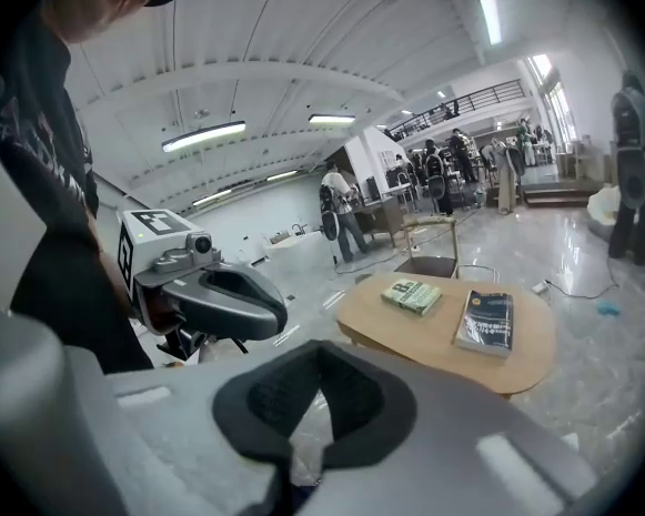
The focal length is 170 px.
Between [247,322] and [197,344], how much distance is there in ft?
0.35

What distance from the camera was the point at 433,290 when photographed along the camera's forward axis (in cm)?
69.6

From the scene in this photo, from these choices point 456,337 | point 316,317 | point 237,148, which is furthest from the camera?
point 237,148

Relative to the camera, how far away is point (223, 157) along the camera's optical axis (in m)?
3.11

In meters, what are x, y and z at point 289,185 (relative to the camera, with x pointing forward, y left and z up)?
(5.718, 1.205, 2.619)

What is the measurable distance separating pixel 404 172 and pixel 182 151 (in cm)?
524.5

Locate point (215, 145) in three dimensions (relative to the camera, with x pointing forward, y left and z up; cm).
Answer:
(256.7, 207.6, 219.0)

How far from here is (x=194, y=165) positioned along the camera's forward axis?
110.97 inches

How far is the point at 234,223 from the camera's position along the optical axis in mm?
5387

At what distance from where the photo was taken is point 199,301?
11.3 cm

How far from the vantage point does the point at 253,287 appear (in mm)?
151

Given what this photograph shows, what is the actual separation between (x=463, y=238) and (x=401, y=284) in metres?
1.96

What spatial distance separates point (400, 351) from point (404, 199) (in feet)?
14.98

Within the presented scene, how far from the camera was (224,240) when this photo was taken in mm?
5354

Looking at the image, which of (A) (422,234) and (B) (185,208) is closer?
(A) (422,234)

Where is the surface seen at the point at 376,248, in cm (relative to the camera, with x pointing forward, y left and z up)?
(293.4, -98.2, 18.0)

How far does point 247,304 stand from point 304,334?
1.58 m

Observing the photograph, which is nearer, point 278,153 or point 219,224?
point 278,153

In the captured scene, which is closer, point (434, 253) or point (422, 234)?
point (434, 253)

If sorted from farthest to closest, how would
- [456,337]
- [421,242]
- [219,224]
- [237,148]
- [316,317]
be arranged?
[219,224] → [237,148] → [421,242] → [316,317] → [456,337]

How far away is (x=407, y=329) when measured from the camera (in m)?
0.61

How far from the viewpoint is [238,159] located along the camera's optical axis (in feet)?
11.74

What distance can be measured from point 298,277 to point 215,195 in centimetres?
390.5
